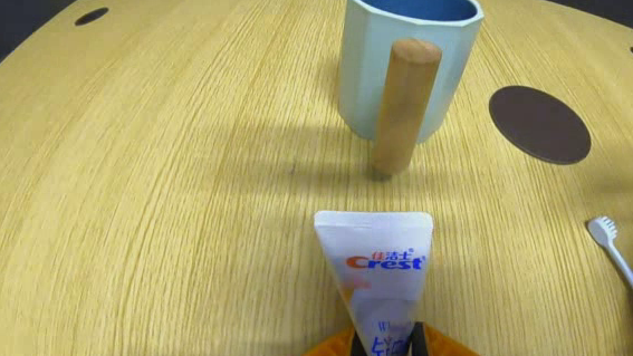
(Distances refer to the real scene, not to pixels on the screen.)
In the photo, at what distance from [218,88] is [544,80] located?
32.4 cm

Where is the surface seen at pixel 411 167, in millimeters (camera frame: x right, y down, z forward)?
(66, -8, 241)

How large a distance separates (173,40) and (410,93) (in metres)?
0.319

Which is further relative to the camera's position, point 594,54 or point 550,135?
point 594,54

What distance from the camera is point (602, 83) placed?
31.4 centimetres

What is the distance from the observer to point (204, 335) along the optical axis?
0.583 ft

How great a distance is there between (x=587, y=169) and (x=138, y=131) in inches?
14.91

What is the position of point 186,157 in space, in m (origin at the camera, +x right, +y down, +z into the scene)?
(-0.098, -0.017, 0.256)

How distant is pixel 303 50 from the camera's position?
338 mm

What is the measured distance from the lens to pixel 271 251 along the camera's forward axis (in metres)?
0.209

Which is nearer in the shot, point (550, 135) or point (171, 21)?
point (550, 135)

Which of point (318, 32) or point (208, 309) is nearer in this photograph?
point (208, 309)

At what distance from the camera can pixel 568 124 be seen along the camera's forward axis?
0.263m

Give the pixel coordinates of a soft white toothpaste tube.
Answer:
[379, 285]

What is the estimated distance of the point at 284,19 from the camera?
1.249ft

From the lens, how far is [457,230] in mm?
209

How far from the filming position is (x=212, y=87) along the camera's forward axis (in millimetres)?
305

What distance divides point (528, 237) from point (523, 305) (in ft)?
0.179
